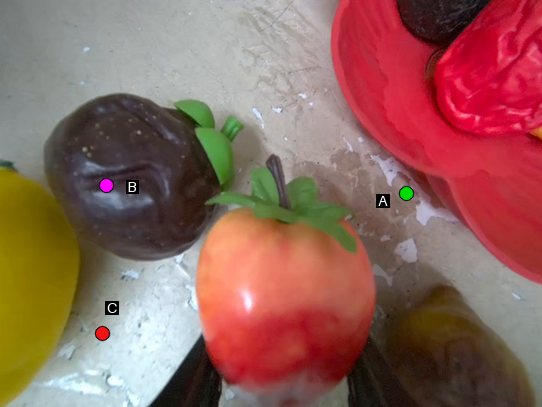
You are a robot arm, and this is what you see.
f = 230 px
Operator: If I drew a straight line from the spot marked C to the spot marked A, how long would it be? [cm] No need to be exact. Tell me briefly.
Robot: About 18 centimeters.
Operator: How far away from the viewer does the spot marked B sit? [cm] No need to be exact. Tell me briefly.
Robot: About 7 centimeters.
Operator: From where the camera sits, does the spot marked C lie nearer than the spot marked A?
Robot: yes
